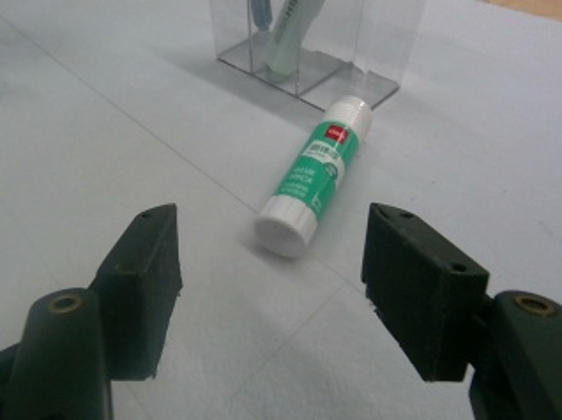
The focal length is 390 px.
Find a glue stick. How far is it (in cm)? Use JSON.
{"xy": [288, 217], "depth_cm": 15.7}
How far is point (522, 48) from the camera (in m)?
0.28
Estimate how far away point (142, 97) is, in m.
0.27
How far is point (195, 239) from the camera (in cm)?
18.5
